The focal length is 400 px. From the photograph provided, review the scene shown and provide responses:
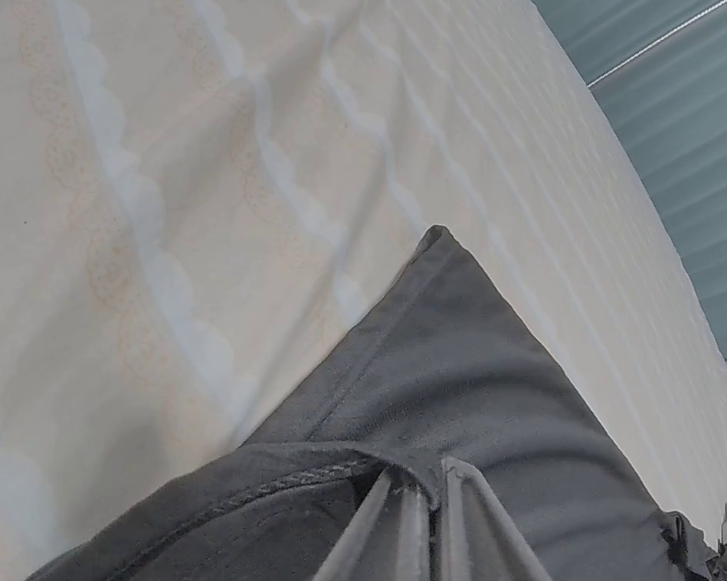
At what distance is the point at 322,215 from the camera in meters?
0.195

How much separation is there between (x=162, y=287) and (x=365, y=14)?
28.5 cm

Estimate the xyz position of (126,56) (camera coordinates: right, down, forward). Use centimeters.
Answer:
(-11.3, -10.3, 15.4)

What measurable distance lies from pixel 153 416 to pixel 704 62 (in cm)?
168.1

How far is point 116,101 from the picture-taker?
0.147m

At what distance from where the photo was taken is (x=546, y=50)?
775 millimetres

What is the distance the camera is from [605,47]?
1.116m

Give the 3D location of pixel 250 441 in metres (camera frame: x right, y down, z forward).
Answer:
(-0.041, 0.053, 0.137)

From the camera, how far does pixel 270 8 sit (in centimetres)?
22.5

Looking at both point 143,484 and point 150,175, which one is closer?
point 143,484

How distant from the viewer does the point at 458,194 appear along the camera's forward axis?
0.921ft

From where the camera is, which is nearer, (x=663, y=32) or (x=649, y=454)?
(x=649, y=454)

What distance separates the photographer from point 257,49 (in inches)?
8.06

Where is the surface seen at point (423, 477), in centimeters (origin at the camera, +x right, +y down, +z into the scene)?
(1.2, 4.0, 8.1)

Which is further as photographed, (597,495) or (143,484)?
(597,495)

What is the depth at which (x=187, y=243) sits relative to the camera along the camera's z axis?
15.0 centimetres

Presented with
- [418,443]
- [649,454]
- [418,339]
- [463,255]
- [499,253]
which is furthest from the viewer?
[649,454]

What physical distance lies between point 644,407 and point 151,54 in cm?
54.0

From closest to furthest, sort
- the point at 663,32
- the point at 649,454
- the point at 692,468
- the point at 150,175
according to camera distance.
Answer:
the point at 150,175, the point at 649,454, the point at 692,468, the point at 663,32

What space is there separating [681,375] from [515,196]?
0.515 metres

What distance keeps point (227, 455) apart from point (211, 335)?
0.044 m

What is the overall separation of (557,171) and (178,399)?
1.576ft

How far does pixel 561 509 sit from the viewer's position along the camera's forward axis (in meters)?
0.220
